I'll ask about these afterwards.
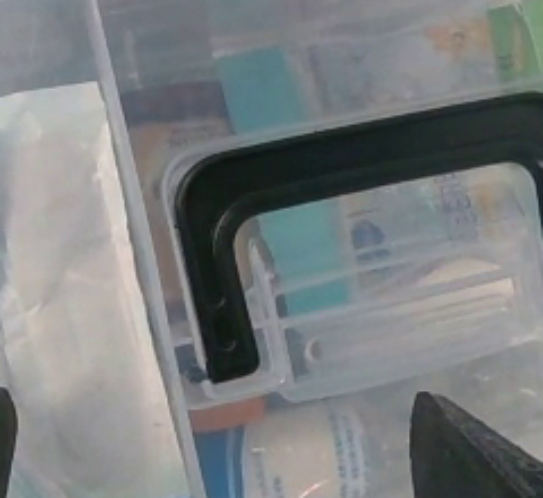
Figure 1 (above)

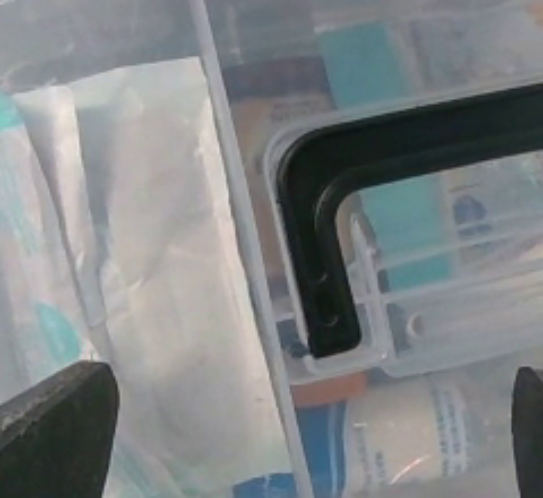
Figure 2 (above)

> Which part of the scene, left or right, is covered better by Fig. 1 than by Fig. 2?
right
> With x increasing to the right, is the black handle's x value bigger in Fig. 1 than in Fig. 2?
no
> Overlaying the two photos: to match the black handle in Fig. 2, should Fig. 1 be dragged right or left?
right
